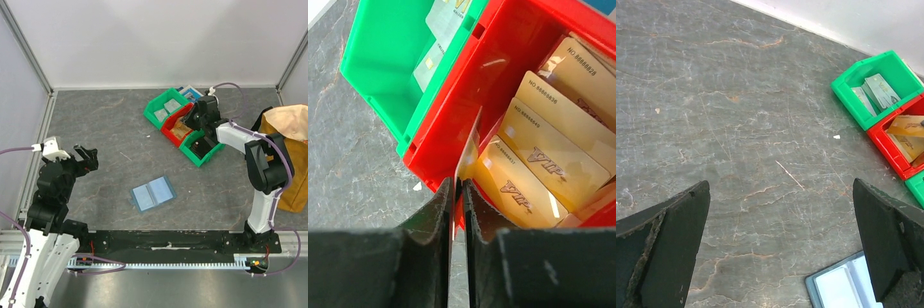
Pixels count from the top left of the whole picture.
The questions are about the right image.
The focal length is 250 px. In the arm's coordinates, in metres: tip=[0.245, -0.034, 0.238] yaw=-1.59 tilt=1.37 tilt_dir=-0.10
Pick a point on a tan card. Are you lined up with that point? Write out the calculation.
Tan card: at (907, 126)
Spot straight below the gripper: (720, 243)
Gap right in the picture ≈ 0.339 m
Gap up in the picture ≈ 0.236 m
Picture right, in the arm's axes = (cos(yaw), sin(yaw)) = (cos(-1.59), sin(-1.59)) = (-0.019, -1.000)
Picture up, in the arm's axes = (-sin(yaw), cos(yaw)) = (1.000, -0.019)
Move = gap right × picture right + gap up × picture up = 0.339 × (-0.019, -1.000) + 0.236 × (1.000, -0.019) = (0.230, -0.343) m
Goal = tip + move = (0.245, -0.034) + (0.230, -0.343) = (0.475, -0.377) m
Distance to move = √(0.230² + (-0.343)²) = 0.413 m
Lined up (within 0.02 m)? 0.413 ≥ 0.02, so no
